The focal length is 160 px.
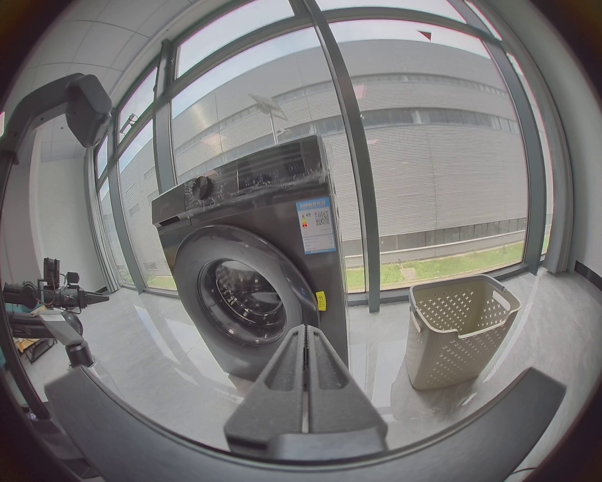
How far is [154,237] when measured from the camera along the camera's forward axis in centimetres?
145.0

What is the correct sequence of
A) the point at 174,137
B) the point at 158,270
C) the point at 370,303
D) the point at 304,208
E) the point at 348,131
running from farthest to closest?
the point at 158,270, the point at 174,137, the point at 370,303, the point at 348,131, the point at 304,208

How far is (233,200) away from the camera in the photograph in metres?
0.337

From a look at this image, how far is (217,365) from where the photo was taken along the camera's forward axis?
2.193 ft

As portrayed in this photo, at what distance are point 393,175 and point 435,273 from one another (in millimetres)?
692

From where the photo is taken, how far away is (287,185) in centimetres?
30.4

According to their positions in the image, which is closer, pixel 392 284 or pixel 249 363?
pixel 249 363

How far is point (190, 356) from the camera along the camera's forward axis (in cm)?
72.1

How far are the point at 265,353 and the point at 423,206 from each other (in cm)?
101.6

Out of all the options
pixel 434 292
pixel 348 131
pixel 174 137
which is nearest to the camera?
pixel 434 292

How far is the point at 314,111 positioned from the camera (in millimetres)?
796

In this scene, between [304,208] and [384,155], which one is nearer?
[304,208]

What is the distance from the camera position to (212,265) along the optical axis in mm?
438

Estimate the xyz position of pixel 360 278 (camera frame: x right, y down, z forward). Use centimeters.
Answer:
(37.1, 23.5, 98.0)

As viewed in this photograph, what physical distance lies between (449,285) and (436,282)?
6.2 centimetres

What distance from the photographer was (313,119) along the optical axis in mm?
812

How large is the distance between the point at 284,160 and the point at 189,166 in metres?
1.254

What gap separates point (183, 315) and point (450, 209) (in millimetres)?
2118

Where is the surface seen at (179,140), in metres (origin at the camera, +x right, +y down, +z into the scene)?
(-1.032, -0.854, 1.044)

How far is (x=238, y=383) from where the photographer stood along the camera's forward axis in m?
0.565

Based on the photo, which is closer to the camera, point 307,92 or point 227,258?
point 227,258

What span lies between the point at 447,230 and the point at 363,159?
0.671 meters

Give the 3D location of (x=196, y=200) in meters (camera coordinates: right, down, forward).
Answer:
(-0.266, -0.102, 0.363)
